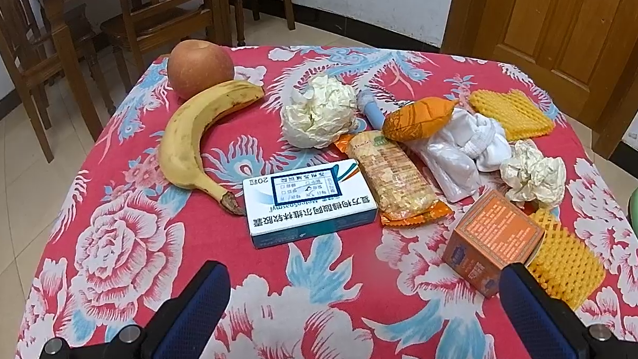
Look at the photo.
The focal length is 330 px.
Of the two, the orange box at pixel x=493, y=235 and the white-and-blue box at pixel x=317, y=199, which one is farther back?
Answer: the white-and-blue box
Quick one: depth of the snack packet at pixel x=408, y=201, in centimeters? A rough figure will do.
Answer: I'd estimate 23 centimeters.
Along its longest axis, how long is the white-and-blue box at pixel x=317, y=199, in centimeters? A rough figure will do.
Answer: Maybe 9 centimeters.
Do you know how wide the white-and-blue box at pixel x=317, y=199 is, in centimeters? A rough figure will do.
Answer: About 5 centimeters.
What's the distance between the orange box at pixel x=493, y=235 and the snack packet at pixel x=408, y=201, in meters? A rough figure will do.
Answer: I'd say 0.07 meters.
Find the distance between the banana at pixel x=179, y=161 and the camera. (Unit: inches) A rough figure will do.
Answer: About 9 inches from the camera.
